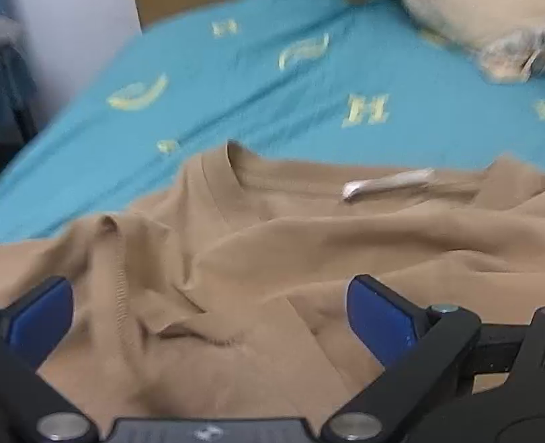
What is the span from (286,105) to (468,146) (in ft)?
0.55

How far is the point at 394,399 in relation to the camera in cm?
6.8

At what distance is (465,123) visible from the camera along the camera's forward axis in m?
0.41

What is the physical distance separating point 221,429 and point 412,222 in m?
0.20

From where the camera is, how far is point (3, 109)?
0.87 meters

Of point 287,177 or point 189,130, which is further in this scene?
point 189,130

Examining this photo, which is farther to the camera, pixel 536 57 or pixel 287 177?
pixel 536 57

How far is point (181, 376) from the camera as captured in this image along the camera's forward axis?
218 millimetres

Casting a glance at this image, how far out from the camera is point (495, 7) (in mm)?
515

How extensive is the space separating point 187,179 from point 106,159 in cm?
11.0

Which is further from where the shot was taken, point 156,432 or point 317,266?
point 317,266

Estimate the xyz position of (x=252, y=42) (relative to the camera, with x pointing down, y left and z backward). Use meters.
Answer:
(-0.215, 0.022, -0.574)

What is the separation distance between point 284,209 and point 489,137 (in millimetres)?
201

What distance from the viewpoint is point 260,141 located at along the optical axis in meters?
0.40

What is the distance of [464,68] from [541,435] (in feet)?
1.71

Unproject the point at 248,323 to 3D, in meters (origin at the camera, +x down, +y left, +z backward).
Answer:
(0.047, 0.010, -0.228)

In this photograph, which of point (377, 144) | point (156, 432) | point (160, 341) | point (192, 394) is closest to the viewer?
point (156, 432)

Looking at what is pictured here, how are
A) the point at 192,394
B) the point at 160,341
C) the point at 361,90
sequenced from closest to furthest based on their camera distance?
the point at 192,394, the point at 160,341, the point at 361,90

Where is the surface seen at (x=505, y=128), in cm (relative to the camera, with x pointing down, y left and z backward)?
(-7.6, -20.8, -40.5)

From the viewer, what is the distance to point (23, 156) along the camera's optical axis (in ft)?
1.41

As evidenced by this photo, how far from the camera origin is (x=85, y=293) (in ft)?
0.86

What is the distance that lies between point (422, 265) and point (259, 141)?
20.6cm

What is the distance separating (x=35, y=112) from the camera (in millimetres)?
1088
